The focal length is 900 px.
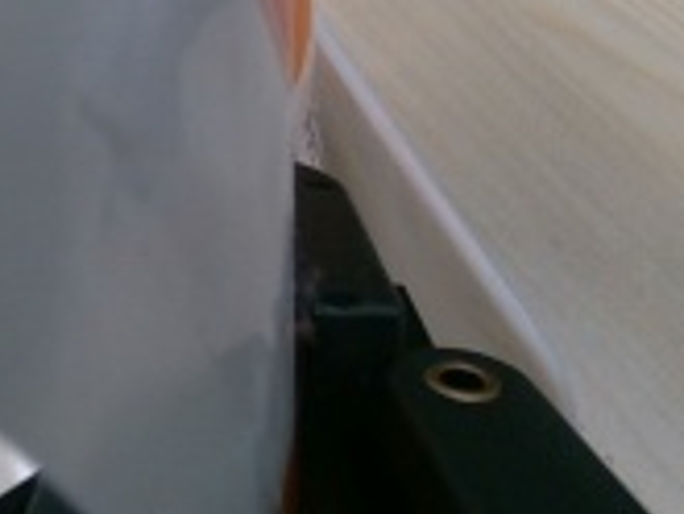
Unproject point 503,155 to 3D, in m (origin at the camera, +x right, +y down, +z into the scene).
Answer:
(0.041, -0.027, 0.250)

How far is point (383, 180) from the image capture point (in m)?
0.138

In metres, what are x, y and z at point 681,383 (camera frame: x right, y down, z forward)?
(0.072, 0.027, 0.217)

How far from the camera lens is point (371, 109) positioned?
142 millimetres

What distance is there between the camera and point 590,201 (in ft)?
0.791

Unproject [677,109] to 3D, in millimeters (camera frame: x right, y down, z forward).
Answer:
(86, -39, 254)

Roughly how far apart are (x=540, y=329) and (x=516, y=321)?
0.122 metres

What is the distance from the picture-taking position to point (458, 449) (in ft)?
0.220

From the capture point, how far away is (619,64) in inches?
10.38

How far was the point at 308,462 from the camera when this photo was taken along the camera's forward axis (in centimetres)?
8.2

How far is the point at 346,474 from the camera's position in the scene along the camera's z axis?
0.082 m

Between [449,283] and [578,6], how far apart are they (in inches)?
6.92

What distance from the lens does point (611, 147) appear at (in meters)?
0.249

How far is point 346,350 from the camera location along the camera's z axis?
0.080 meters
